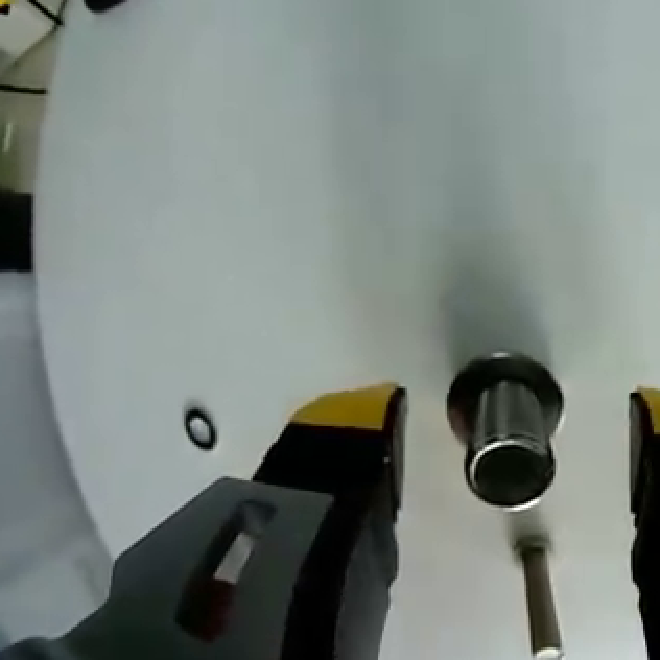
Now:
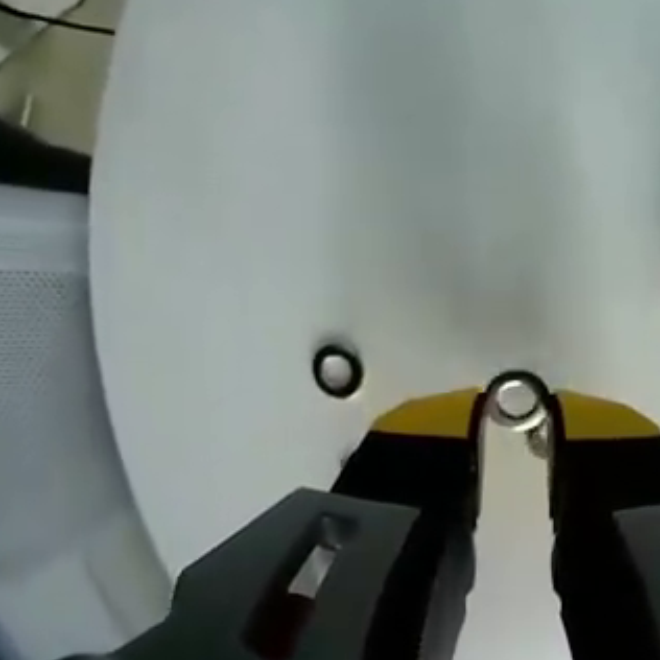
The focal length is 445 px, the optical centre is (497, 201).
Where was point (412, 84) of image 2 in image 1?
[242, 181]
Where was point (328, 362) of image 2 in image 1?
[201, 412]
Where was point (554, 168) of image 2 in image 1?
[350, 259]
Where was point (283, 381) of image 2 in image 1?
[175, 424]
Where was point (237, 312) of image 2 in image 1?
[140, 368]
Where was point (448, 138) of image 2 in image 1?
[267, 232]
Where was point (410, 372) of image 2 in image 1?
[254, 426]
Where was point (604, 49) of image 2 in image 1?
[405, 133]
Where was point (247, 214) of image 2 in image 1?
[139, 291]
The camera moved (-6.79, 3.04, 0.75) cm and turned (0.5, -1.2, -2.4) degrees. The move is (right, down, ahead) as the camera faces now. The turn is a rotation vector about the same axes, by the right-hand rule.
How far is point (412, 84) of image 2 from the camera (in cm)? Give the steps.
Match in image 1: (242, 181)
Lens distortion: too large to triangulate
Depth ≈ 15.1 cm
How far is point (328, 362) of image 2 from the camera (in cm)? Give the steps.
Match in image 1: (201, 412)
Lens distortion: too large to triangulate
Depth ≈ 13.4 cm
